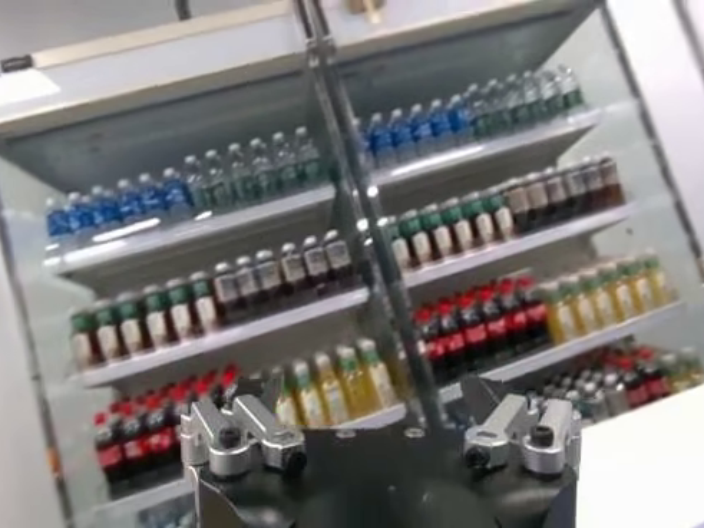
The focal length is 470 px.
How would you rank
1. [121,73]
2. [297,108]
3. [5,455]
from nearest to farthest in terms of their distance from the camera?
[121,73], [297,108], [5,455]

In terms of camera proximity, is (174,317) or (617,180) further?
(617,180)

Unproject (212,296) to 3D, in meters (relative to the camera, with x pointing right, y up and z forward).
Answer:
(-0.419, -0.097, 1.412)

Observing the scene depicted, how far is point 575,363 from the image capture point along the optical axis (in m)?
1.684

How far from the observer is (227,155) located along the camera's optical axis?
4.917ft

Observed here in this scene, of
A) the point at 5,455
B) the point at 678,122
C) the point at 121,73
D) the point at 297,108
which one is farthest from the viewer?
the point at 678,122

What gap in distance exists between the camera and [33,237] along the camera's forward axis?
1.304 m

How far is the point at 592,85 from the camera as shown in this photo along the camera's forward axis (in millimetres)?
1647

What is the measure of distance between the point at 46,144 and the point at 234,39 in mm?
603

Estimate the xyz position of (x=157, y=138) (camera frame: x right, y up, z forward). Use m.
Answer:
(-0.600, 0.385, 1.442)

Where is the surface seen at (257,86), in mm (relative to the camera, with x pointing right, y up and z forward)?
(-276, 513, 1373)

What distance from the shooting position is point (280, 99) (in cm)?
144.8

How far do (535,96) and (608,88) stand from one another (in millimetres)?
235

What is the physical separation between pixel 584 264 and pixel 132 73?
164.3 centimetres

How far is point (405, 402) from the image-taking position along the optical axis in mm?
1369

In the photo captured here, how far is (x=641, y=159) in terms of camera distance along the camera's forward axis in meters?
1.557

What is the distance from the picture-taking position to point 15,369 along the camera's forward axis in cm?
187.5

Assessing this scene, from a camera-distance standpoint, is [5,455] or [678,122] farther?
[678,122]

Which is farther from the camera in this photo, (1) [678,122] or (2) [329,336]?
(1) [678,122]

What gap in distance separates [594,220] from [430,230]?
21.44 inches

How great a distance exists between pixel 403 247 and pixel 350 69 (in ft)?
1.852

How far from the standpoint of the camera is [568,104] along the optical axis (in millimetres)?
1672

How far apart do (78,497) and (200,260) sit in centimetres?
77.4
